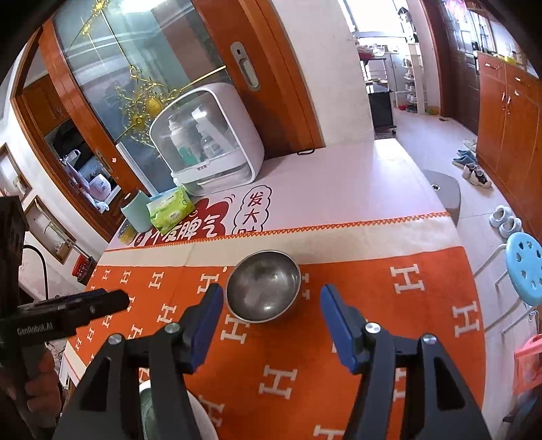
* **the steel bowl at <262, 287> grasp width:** 4.3 in
